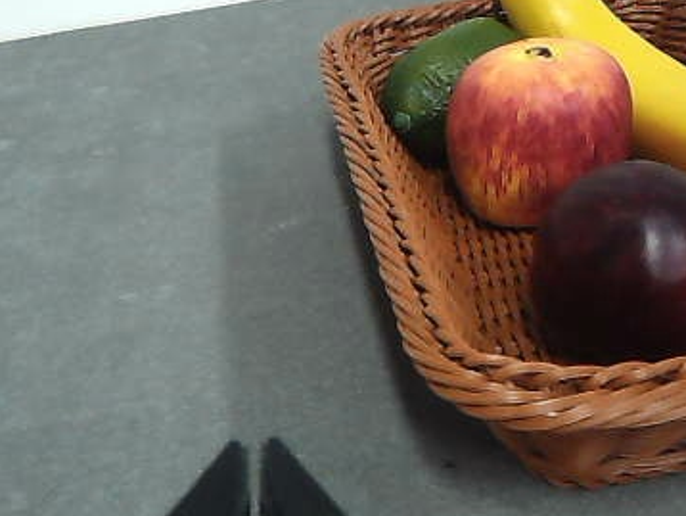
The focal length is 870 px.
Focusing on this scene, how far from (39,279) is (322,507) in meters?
0.316

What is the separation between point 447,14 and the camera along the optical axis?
44.3 cm

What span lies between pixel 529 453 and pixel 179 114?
0.345 metres

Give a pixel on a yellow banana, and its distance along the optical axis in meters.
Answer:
(662, 85), 0.369 meters

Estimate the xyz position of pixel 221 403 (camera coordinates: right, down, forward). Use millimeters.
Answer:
(-43, 52, 306)

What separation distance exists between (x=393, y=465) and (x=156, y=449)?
0.080 meters

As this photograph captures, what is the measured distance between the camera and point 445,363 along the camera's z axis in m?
0.221

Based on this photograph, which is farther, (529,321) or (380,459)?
(529,321)

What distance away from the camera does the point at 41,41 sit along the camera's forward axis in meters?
0.688

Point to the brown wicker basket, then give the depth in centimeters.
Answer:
(585, 417), 20.8 centimeters

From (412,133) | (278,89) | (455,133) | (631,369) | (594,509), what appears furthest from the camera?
(278,89)

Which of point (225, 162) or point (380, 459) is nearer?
point (380, 459)

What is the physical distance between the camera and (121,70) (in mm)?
608

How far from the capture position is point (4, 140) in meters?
0.521

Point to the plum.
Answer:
(642, 263)

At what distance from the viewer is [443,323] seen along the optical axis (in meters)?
0.233

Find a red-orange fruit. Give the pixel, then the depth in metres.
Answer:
[537,125], 0.323 metres

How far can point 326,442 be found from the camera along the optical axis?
28.7cm

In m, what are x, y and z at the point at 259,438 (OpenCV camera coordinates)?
(-0.028, 0.061, 0.291)

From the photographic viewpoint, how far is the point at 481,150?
1.102 feet

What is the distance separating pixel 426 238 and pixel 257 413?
0.084m

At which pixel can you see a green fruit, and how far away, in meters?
[439, 81], 0.385 meters
